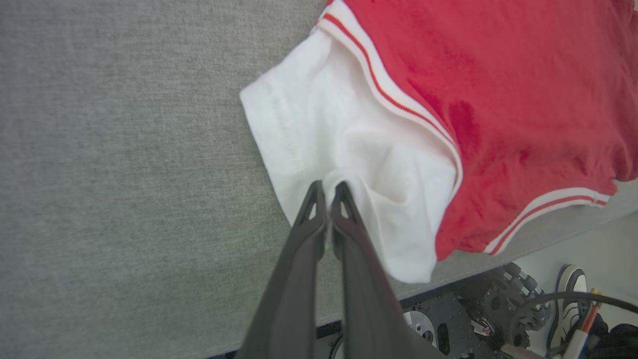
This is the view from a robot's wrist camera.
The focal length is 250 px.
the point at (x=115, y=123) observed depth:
9.8 centimetres
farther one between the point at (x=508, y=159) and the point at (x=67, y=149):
the point at (x=508, y=159)
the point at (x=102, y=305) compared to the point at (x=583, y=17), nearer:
the point at (x=102, y=305)
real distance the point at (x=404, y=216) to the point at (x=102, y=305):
13.9 centimetres
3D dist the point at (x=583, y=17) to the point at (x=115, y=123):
34.1 centimetres
